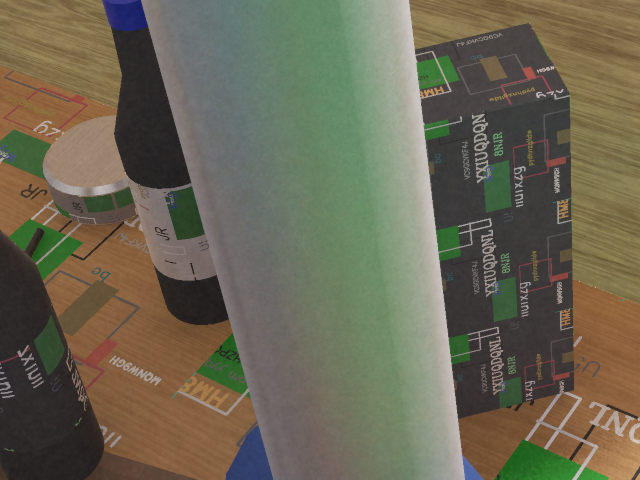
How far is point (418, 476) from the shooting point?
1.714 feet

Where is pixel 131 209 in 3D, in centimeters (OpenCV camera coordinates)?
(-12.9, -2.1, 93.6)

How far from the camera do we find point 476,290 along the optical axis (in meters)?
0.71

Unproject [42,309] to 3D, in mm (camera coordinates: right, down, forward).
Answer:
(-143, 36, 708)

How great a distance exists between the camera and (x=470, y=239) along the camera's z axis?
0.69 meters

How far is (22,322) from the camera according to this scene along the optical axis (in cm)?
69.5

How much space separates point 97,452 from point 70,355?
0.07m

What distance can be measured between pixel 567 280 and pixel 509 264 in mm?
38

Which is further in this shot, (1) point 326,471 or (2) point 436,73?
(2) point 436,73

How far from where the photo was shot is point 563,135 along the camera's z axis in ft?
2.15

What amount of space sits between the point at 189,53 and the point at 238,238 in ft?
0.24

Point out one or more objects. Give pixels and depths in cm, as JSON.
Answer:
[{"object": "can", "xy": [89, 175], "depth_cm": 93.1}]

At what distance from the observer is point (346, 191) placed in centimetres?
41.8

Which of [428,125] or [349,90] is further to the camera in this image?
[428,125]

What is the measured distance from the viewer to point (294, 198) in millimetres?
416

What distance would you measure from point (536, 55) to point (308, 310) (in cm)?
26.2

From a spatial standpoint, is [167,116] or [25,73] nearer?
[167,116]

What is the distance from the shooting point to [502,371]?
761mm
